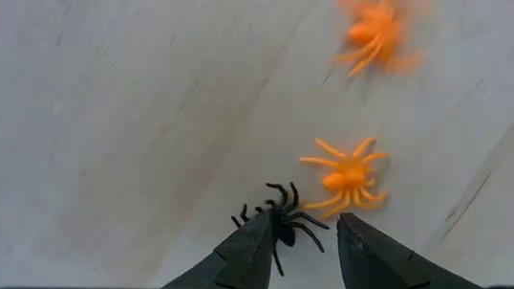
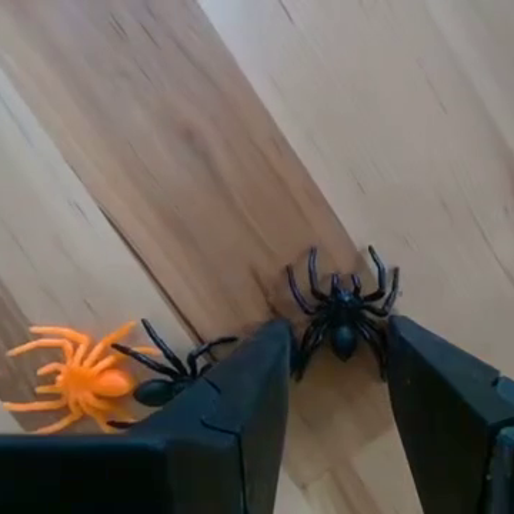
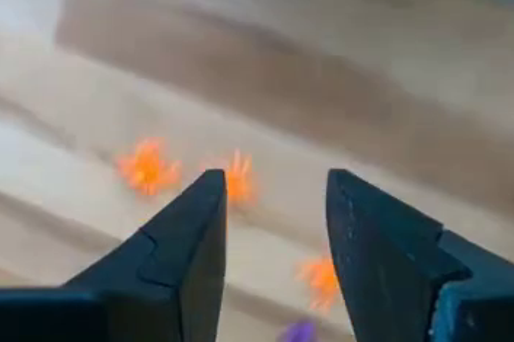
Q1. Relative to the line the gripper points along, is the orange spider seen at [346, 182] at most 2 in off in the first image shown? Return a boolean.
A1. True

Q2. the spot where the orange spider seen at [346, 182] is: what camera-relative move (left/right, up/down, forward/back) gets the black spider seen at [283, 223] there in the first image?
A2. 0.8 in right; 0.5 in up; 0.1 in back.

